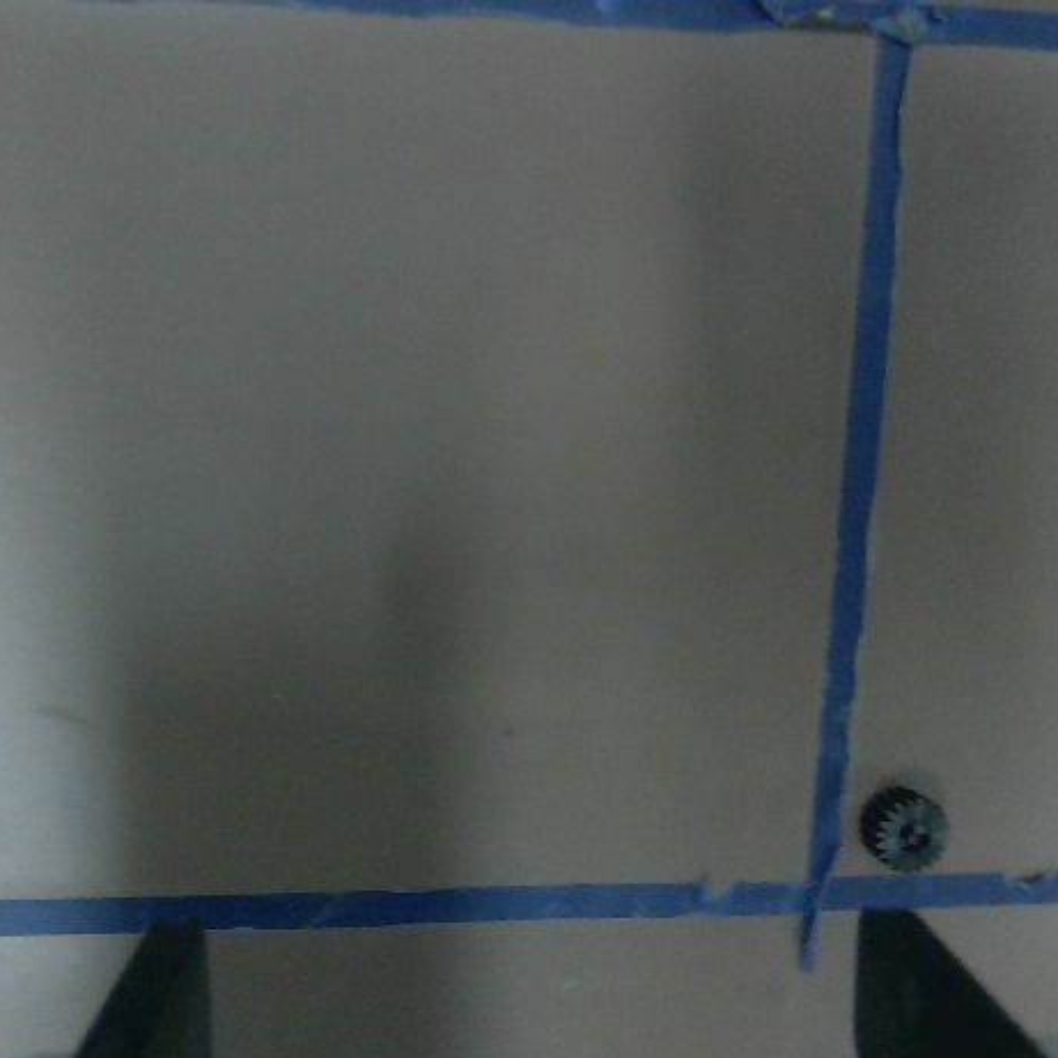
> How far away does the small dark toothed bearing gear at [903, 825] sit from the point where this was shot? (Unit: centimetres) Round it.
The depth is 30 cm.
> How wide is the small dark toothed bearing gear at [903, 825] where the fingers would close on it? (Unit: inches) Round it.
1 in wide.
